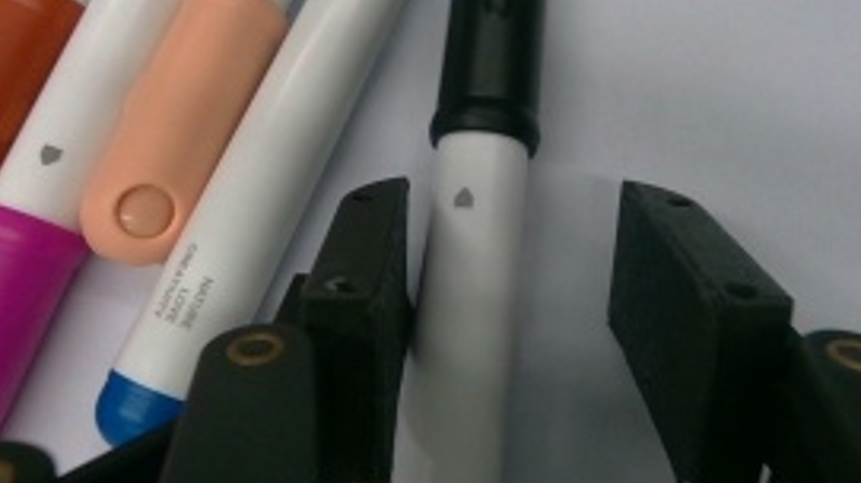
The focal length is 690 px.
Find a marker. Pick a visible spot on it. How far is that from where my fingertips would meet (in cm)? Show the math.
Where the fingertips would meet: at (499, 224), depth: about 11.2 cm
Marker: at (239, 224), depth: about 10.6 cm
Ahead = object depth - fingertip depth = 10.6 - 11.2 = -0.6 cm
Right of the fingertips: about -4.0 cm
Down from the fingertips: about 0.0 cm
Total distance = sqrt(ahead^2 + right^2 + down^2) = sqrt((-0.6)^2 + (-4.0)^2 + 0.0^2) = 4.0 cm
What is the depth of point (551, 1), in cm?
12.9
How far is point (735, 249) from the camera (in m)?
0.076
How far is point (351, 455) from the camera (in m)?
0.072
